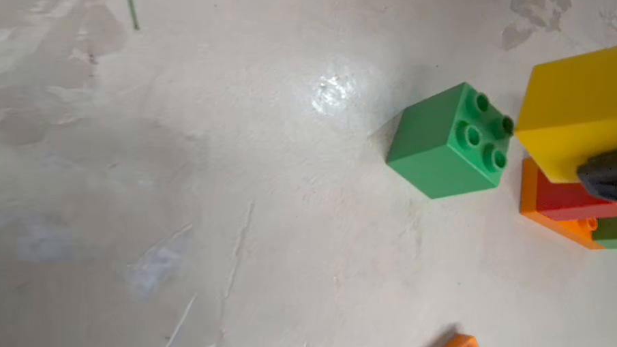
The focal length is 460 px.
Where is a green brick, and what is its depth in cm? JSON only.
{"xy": [453, 134], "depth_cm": 18.8}
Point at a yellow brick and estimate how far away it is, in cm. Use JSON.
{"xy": [603, 100], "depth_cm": 15.2}
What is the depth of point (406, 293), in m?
0.204
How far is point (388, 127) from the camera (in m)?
0.218
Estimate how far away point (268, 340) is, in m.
0.172
